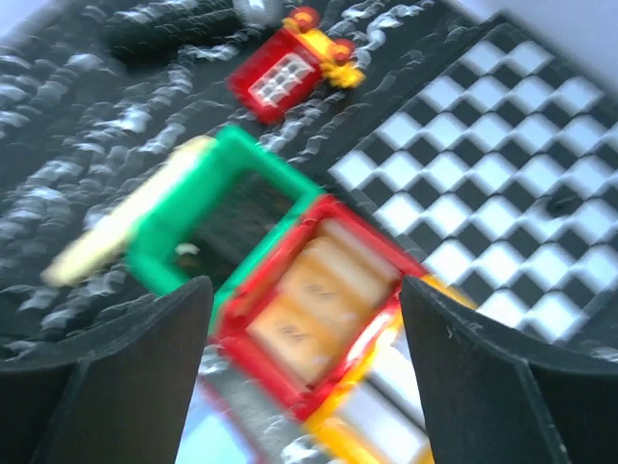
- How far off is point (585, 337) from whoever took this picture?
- approx. 38.3 cm
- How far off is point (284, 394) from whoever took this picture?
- approx. 35.2 cm
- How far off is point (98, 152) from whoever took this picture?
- approx. 47.6 cm
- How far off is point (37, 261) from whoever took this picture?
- approx. 44.4 cm
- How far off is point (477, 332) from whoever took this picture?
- approx. 9.0 cm
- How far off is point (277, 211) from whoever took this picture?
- approx. 42.0 cm
